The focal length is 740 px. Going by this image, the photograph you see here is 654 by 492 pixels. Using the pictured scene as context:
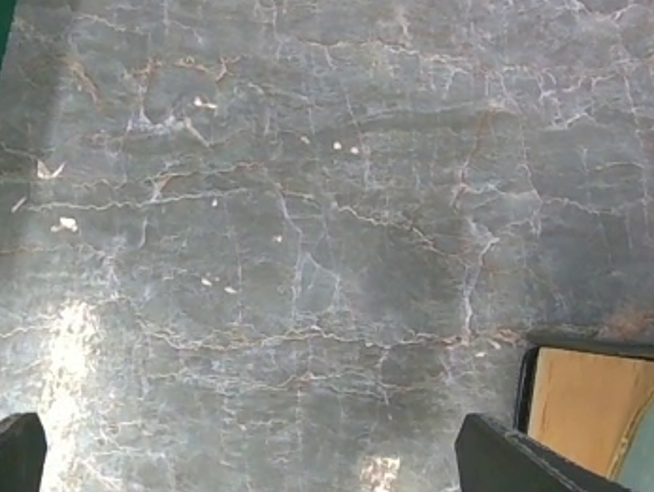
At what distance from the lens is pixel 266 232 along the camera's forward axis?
0.31 metres

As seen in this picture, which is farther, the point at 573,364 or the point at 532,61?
the point at 532,61

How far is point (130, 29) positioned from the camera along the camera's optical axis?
31.5 centimetres

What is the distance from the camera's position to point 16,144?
12.19 inches

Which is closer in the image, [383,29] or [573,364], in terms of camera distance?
[573,364]

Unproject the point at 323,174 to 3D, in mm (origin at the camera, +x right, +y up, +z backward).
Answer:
(-2, 29, -308)

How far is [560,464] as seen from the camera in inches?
4.45

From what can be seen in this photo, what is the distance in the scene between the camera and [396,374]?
299mm

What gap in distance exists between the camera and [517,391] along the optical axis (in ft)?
0.98

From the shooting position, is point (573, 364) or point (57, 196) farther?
point (57, 196)

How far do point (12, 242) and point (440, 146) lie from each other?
183 mm

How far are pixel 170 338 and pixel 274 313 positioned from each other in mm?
44

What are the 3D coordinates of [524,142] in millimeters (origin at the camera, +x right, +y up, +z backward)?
(78, 41, -310)

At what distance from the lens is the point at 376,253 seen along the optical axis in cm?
30.5

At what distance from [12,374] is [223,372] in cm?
9.1

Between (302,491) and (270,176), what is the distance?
0.426 ft

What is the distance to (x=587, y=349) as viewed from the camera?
284mm

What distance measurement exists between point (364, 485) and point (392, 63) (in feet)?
0.56

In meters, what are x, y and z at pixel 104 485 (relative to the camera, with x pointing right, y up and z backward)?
(-0.093, -0.100, -0.294)

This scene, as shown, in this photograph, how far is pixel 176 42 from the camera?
0.32 meters

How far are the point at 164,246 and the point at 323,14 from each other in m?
0.12
